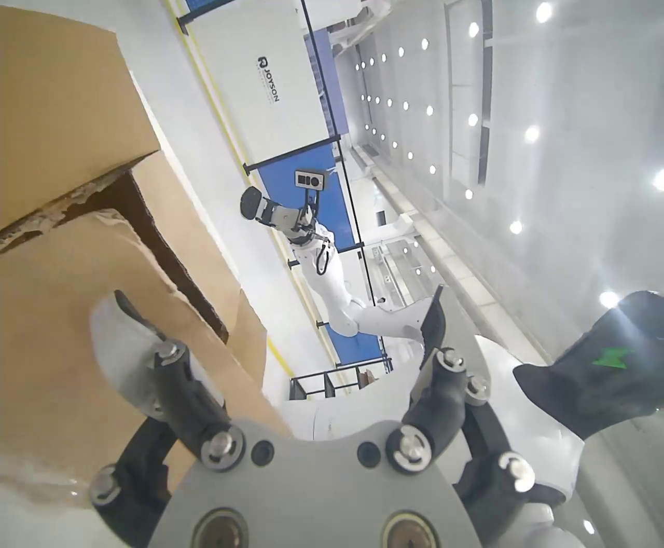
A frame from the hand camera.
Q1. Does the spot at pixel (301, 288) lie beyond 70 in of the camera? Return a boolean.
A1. True

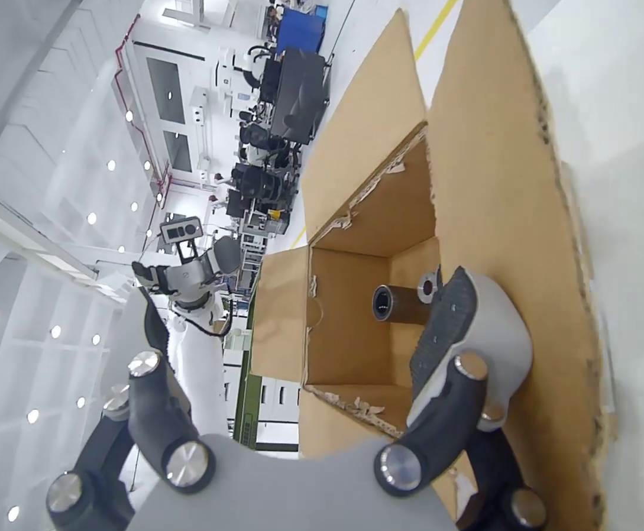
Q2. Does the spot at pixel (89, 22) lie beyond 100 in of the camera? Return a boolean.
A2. True

